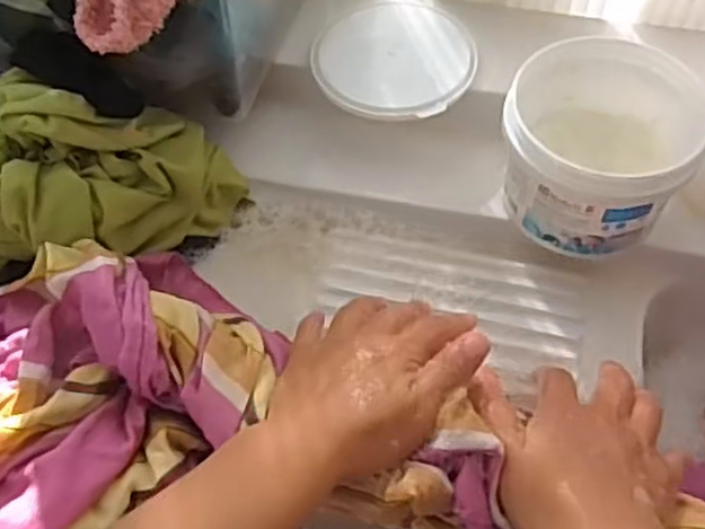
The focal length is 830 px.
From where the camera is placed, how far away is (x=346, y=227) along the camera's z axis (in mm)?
625

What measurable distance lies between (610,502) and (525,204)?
9.13 inches

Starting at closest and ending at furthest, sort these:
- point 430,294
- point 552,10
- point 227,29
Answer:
point 227,29 < point 430,294 < point 552,10

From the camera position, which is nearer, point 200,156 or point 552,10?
point 200,156

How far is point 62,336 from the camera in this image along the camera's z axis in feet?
1.670

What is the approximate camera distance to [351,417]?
1.360 feet

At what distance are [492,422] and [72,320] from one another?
0.843 ft

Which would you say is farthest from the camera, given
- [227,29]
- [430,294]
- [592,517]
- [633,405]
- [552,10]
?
[552,10]

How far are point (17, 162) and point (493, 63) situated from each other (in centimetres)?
36.5

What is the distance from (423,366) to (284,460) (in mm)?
102

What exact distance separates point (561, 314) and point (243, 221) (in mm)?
246

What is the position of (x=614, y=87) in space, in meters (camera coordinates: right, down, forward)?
(0.188, -0.128, 0.598)

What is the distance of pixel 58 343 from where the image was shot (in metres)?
0.508

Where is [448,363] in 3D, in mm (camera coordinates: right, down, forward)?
(52, 54, 451)

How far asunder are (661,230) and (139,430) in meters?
0.428

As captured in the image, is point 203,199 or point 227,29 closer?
point 227,29

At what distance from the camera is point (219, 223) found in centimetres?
62.5

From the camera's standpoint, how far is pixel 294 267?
613mm

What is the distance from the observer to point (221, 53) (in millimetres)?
555

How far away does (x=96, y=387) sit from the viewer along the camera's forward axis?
19.15 inches

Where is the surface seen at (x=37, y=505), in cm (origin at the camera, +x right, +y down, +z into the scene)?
(-16.7, 12.8, 43.8)

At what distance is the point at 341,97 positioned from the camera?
0.639 meters

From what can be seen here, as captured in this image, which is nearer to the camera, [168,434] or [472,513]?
[472,513]
